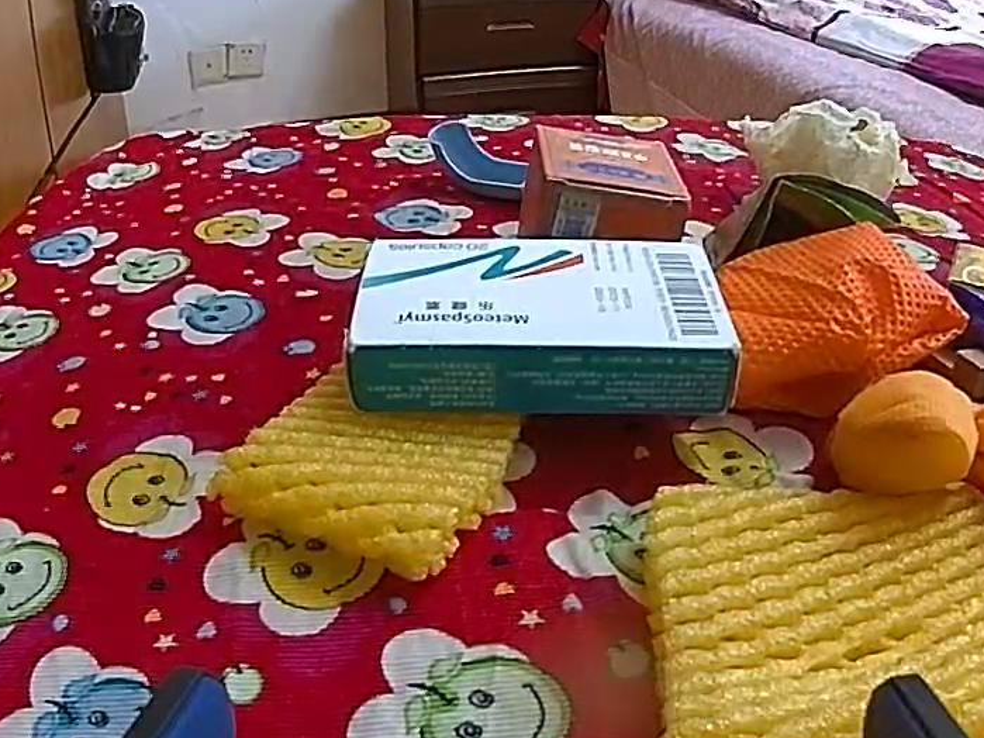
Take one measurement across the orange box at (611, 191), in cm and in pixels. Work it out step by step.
Actual size ≈ 4.8 cm
Opposite edges: (527, 181), (689, 201)
Size in pixels = √((689 - 527)² + (201 - 181)²) = 163 px
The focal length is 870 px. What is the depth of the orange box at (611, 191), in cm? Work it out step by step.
Distance = focal length × actual size / size in pixels = 870 × 4.8 / 163 = 25.6 cm
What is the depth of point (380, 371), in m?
0.189
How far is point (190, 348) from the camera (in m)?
0.246
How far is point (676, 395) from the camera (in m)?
0.197
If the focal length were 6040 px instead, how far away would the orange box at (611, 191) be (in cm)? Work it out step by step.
Distance = focal length × actual size / size in pixels = 6040 × 4.8 / 163 = 177.9 cm
